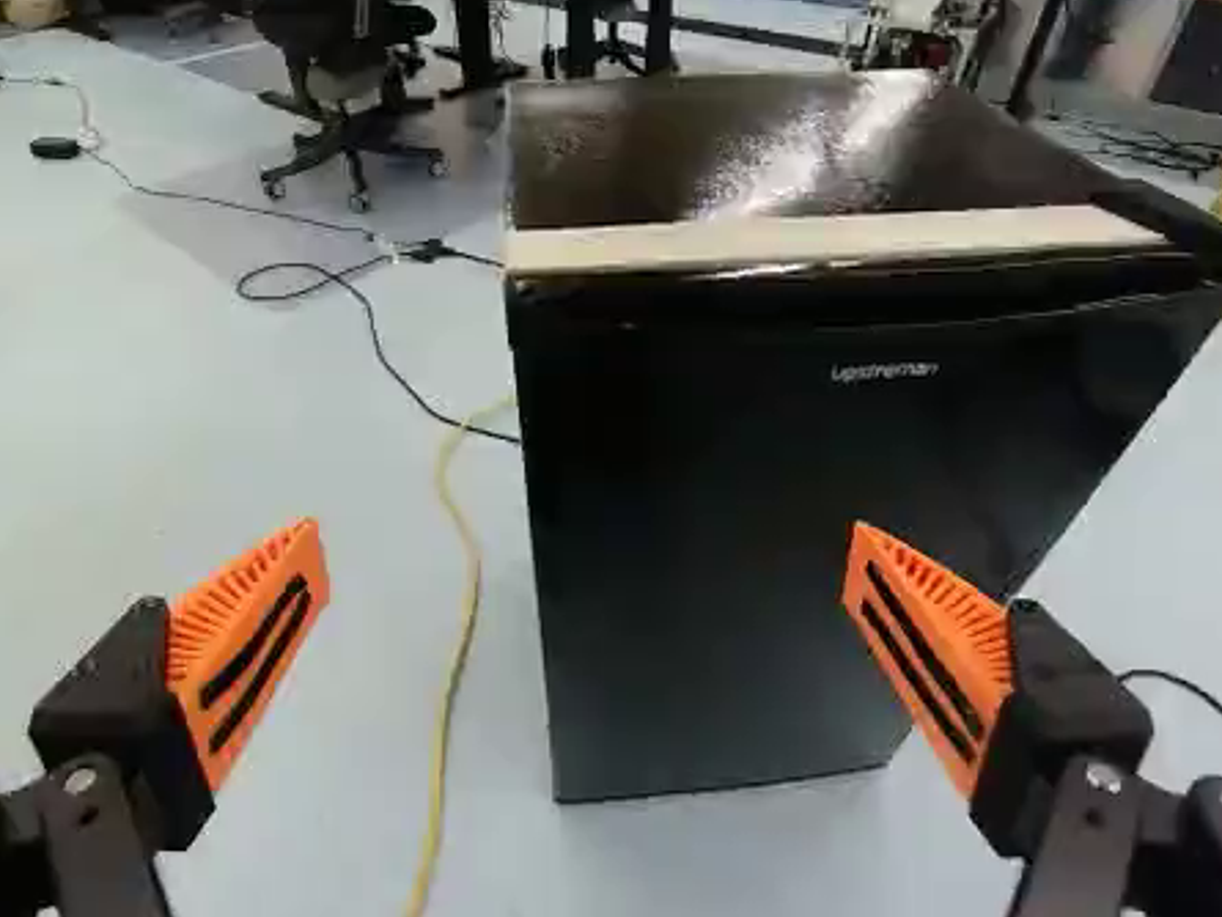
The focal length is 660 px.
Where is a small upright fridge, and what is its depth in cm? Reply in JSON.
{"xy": [781, 512], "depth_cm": 49.3}
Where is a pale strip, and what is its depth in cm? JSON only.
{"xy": [836, 240], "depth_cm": 40.7}
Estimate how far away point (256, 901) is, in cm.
77.6
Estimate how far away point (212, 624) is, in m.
0.135
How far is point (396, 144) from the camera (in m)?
2.519
